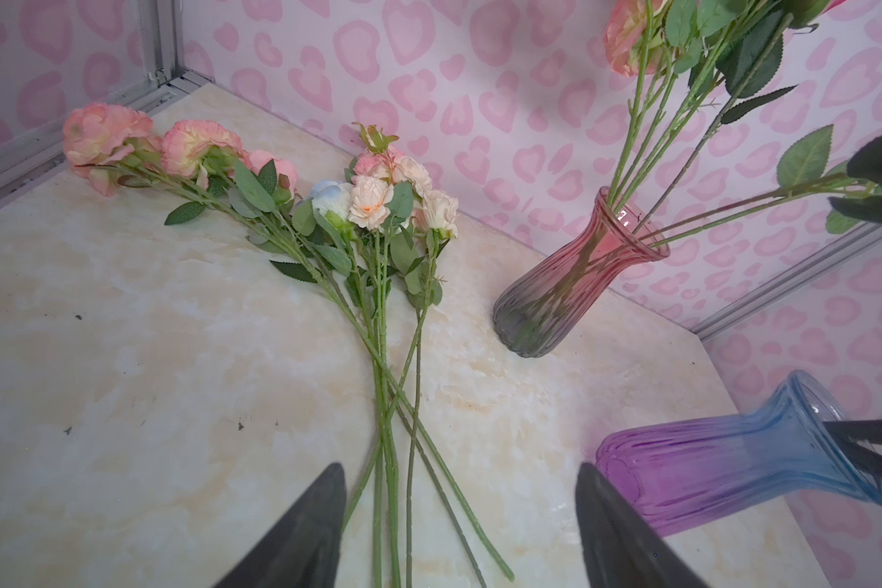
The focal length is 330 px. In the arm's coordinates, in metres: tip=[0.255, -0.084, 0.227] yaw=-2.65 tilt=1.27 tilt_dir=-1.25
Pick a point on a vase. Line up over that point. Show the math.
Vase: pixel (540, 307)
Spot straight below the gripper: (302, 572)
Gap right in the picture ≈ 0.197 m
Gap up in the picture ≈ 0.249 m
Picture right, in the arm's axes = (cos(yaw), sin(yaw)) = (cos(-2.65), sin(-2.65)) = (-0.882, -0.472)
Picture up, in the arm's axes = (-sin(yaw), cos(yaw)) = (0.472, -0.882)
Move = gap right * picture right + gap up * picture up = 0.197 * (-0.882, -0.472) + 0.249 * (0.472, -0.882) = (-0.056, -0.313) m
New position = tip + move = (0.255, -0.084) + (-0.056, -0.313) = (0.199, -0.397) m
Distance to move = sqrt((-0.056)^2 + (-0.313)^2) = 0.318 m
Lined up to begin with (within 0.02 m)? 0.318 >= 0.02, so no
